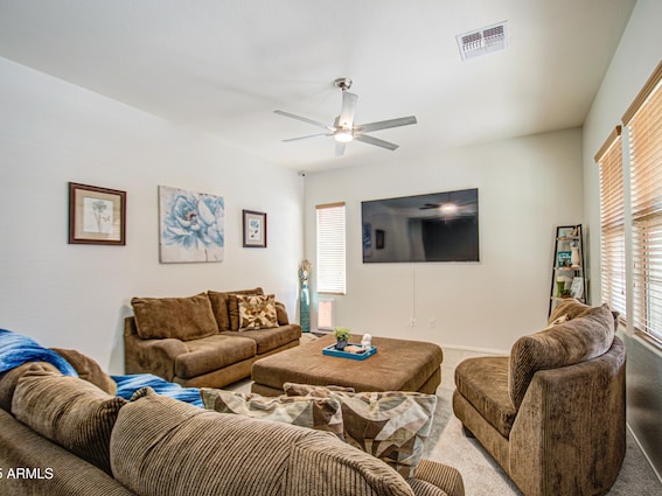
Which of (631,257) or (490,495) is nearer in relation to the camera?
(490,495)

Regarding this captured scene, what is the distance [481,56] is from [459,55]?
0.57 feet

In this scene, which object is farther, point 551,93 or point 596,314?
point 551,93

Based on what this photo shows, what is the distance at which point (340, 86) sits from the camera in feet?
9.57

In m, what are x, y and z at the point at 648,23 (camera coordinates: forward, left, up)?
(1.83, -1.79, 1.26)

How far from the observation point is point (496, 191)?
4.34 meters

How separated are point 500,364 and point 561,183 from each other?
2.71 meters

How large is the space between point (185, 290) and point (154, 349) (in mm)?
1003

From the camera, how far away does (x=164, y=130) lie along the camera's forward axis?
3.77 meters

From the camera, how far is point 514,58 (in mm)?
2521

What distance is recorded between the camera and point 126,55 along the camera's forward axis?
2570 mm

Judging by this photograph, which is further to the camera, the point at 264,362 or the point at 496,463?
the point at 264,362

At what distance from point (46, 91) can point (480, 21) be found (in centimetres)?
336

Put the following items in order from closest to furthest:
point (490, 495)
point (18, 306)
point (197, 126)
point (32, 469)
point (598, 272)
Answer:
point (32, 469) → point (490, 495) → point (18, 306) → point (598, 272) → point (197, 126)

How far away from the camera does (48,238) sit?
287 centimetres

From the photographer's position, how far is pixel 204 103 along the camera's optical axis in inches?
131

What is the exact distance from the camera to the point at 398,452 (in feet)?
2.95

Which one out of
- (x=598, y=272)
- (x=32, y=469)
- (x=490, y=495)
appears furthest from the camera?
(x=598, y=272)

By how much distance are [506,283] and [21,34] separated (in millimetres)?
5083

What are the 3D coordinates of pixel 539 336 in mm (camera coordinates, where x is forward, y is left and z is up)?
(1679, -1063, -451)

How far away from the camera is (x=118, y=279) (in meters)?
3.35

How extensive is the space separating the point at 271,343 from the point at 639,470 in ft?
10.2

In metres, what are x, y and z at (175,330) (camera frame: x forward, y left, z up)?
(3.42, 1.53, -0.82)
